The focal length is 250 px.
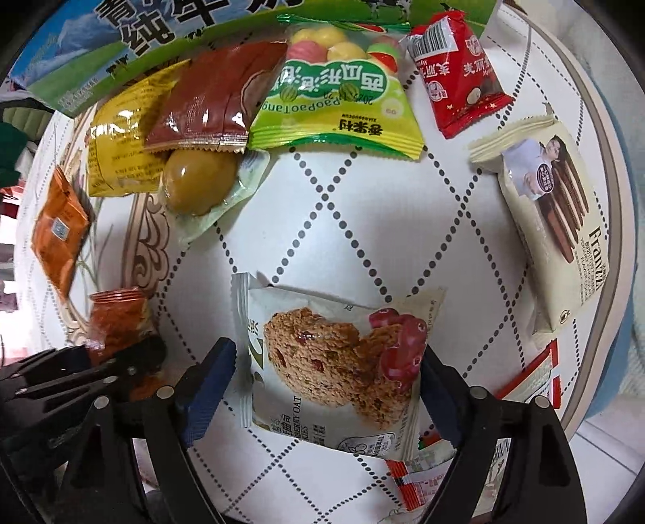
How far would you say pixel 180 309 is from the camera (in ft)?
0.37

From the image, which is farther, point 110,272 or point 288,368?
point 110,272

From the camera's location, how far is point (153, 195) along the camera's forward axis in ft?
0.37

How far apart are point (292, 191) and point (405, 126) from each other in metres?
0.06

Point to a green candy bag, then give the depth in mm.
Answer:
(334,105), 95 mm

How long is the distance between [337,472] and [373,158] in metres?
0.16

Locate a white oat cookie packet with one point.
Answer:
[334, 362]

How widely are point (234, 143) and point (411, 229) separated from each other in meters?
0.09

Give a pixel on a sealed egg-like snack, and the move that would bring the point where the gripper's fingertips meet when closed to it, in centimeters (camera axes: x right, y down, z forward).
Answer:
(199, 185), offset (-5.5, -7.5, -3.3)

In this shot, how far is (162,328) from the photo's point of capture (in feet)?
0.38

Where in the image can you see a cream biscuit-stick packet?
(560, 225)

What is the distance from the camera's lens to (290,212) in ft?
0.34

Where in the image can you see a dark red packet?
[213, 105]

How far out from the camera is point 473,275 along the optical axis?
99 millimetres

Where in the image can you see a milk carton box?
(121, 44)

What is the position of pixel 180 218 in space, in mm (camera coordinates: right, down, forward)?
(-69, -27, 106)

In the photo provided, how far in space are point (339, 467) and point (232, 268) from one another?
120mm

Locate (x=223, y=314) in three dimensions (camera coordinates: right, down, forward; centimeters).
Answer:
(-4.6, 1.9, 10.9)

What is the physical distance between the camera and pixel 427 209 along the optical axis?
99mm

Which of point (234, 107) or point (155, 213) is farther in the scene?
point (155, 213)

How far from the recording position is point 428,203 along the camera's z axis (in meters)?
0.10

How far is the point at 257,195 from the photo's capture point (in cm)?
10.6
